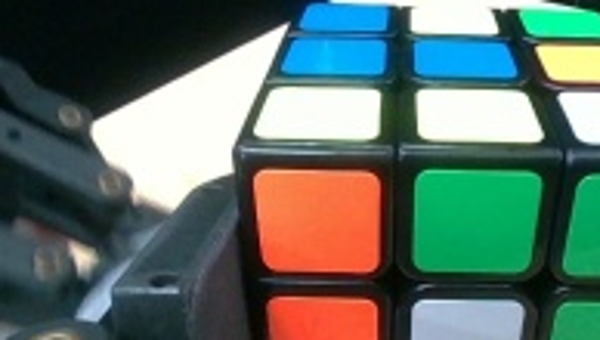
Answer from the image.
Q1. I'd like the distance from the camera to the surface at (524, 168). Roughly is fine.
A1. 3 inches

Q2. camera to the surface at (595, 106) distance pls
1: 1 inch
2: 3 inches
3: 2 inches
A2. 2

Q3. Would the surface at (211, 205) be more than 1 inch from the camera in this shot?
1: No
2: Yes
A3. 2

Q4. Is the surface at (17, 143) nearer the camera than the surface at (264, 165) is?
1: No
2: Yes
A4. 1

